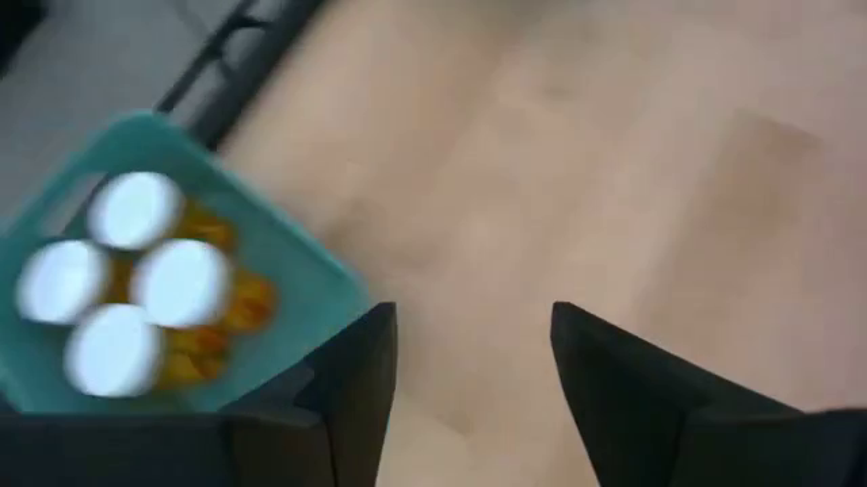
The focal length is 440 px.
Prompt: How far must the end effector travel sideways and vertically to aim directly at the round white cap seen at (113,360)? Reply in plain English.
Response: You'd go 165 mm left and 66 mm down.

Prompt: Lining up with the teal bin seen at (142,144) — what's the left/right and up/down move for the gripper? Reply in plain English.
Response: Move the gripper 180 mm left and 26 mm up.

